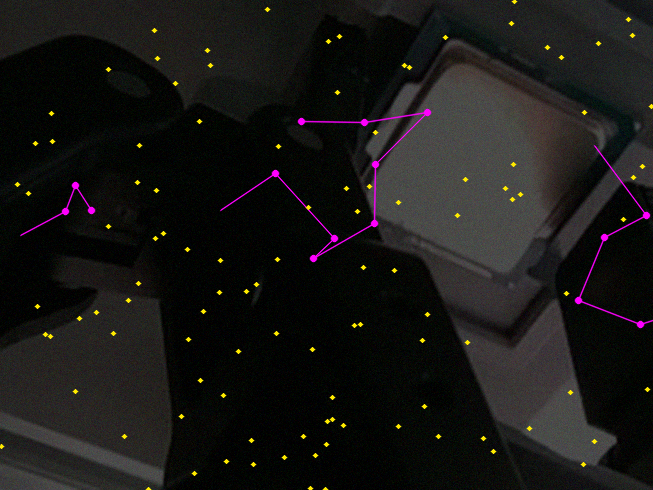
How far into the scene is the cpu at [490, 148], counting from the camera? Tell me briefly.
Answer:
From where the picture was taken, the cpu at [490, 148] is about 146 mm away.
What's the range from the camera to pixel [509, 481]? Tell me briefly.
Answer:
The distance from the camera to pixel [509, 481] is 75 mm.
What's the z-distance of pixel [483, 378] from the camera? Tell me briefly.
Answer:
The camera sees pixel [483, 378] at a depth of 189 mm.
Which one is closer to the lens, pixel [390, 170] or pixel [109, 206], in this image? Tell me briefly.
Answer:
Between pixel [390, 170] and pixel [109, 206], the one that comes first in depth is pixel [109, 206].
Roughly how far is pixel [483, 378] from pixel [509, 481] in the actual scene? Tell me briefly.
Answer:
The actual distance between pixel [483, 378] and pixel [509, 481] is close to 116 mm.
